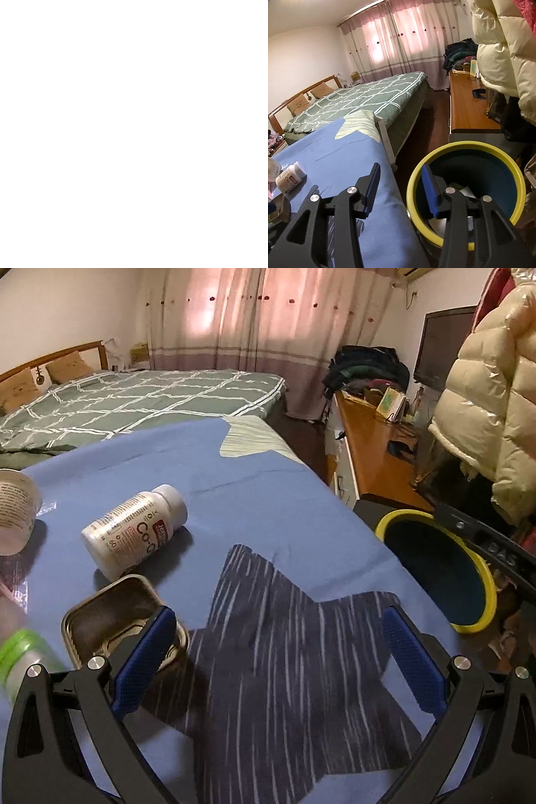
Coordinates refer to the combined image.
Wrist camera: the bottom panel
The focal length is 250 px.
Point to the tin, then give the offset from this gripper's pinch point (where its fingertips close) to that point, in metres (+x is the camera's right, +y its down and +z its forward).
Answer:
[122,621], offset (-0.106, 0.023, 0.020)

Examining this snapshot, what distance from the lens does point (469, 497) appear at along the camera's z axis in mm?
418

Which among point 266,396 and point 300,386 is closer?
point 266,396

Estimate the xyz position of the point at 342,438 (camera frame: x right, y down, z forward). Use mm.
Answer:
(400, -534, 1272)

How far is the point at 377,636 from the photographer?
0.559 ft

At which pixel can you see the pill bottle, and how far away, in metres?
(135, 532), 0.164 metres

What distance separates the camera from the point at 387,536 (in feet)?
1.249

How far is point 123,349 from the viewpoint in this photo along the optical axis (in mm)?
2206

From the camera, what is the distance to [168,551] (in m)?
0.203

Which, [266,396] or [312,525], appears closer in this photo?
[312,525]

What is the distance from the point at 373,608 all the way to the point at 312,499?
14.1 centimetres

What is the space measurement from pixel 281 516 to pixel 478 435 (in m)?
0.419

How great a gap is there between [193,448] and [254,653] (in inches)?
10.69

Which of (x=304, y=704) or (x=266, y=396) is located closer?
(x=304, y=704)

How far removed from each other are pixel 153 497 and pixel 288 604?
5.16 inches

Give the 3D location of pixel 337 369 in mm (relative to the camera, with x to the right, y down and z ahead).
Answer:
(646, -1595, 1984)

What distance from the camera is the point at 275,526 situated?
0.242 meters

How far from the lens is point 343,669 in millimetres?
149

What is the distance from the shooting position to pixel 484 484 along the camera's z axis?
14.86 inches
